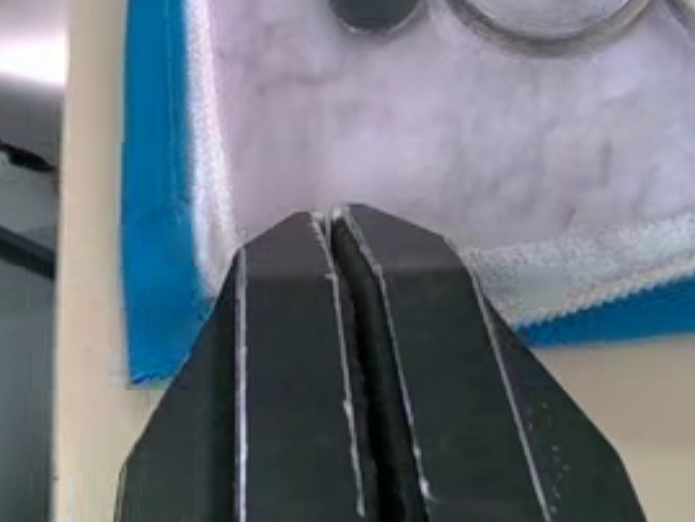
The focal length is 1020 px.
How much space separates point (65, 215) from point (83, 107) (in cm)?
1.3

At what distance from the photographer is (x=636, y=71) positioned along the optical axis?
104mm

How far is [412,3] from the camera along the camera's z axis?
0.359 ft

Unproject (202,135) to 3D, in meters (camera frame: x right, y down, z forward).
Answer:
(-0.016, -0.013, 0.106)

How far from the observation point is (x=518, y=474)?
0.229 ft

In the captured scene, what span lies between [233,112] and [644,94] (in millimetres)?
41

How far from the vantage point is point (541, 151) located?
10.2 cm

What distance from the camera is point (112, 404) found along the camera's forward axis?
0.098 metres

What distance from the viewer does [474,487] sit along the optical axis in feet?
0.217

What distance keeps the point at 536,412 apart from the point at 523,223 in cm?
2.4

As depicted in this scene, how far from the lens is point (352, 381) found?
75mm

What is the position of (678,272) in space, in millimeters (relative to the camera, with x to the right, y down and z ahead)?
(29, 1, 94)

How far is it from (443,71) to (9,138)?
279mm

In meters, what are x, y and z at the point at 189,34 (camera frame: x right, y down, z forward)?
(-0.018, -0.025, 0.111)

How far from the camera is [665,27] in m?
0.104

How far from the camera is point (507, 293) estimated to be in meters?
0.093

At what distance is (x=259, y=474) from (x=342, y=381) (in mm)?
13

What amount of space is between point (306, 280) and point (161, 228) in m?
0.021
